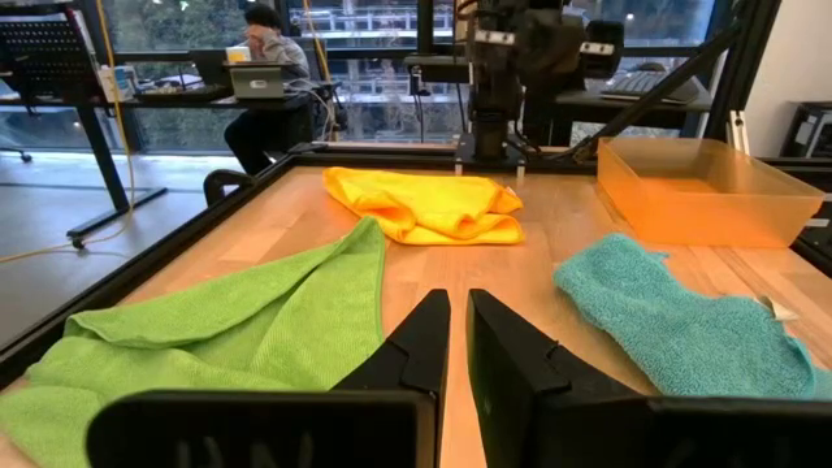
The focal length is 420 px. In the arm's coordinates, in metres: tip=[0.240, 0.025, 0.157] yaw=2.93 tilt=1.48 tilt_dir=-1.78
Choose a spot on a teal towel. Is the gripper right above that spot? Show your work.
Teal towel: pixel (709, 345)
Going straight down, the gripper lands: below the image
Gap right in the image ≈ 0.196 m
Gap up in the image ≈ 0.146 m
Image right, in the arm's axes = (cos(yaw), sin(yaw)) = (cos(2.93), sin(2.93)) = (-0.978, 0.210)
Image up, in the arm's axes = (-sin(yaw), cos(yaw)) = (-0.210, -0.978)
Move = gap right × image right + gap up × image up = 0.196 × (-0.978, 0.210) + 0.146 × (-0.210, -0.978) = (-0.222, -0.102) m
New position = tip + move = (0.240, 0.025) + (-0.222, -0.102) = (0.018, -0.077) m
Length of the move = √((-0.222)² + (-0.102)²) = 0.244 m
Lined up (within 0.02 m)? 0.244 ≥ 0.02, so no
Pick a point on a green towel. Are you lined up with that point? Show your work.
Green towel: pixel (269, 329)
Going straight down, the gripper lands: below the image
Gap right in the image ≈ -0.131 m
Gap up in the image ≈ 0.183 m
Image right, in the arm's axes = (cos(yaw), sin(yaw)) = (cos(2.93), sin(2.93)) = (-0.978, 0.210)
Image up, in the arm's axes = (-sin(yaw), cos(yaw)) = (-0.210, -0.978)
Move = gap right × image right + gap up × image up = -0.131 × (-0.978, 0.210) + 0.183 × (-0.210, -0.978) = (0.090, -0.206) m
New position = tip + move = (0.240, 0.025) + (0.090, -0.206) = (0.330, -0.181) m
Length of the move = √(0.090² + (-0.206)²) = 0.225 m
Lined up (within 0.02 m)? 0.225 ≥ 0.02, so no
